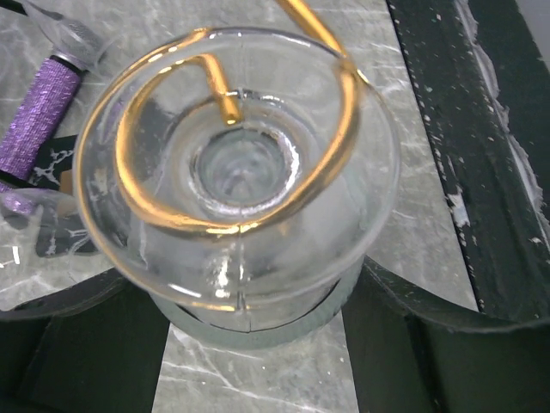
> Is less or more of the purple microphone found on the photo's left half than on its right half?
more
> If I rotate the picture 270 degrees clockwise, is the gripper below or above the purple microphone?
above
